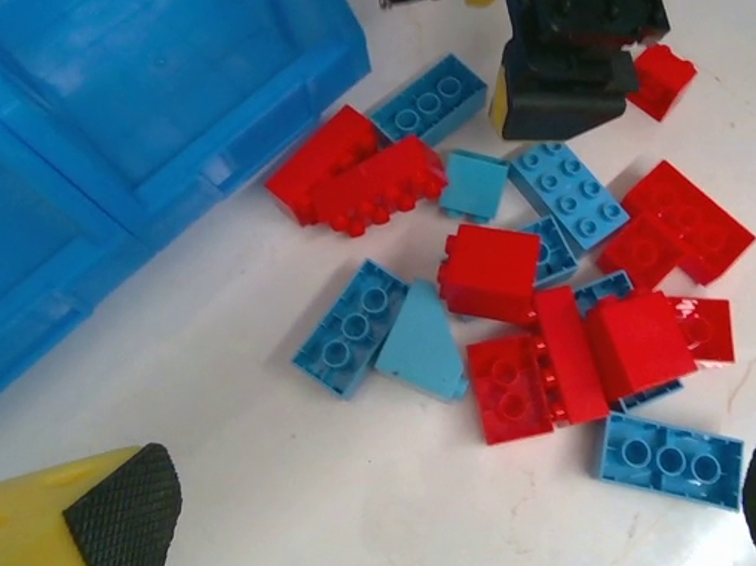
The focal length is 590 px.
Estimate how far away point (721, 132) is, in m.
0.348
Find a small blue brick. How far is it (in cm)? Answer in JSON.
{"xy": [446, 95], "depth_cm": 33.1}
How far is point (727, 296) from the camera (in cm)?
31.5
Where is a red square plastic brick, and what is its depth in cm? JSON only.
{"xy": [502, 366], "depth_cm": 28.1}
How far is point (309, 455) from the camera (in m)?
0.288
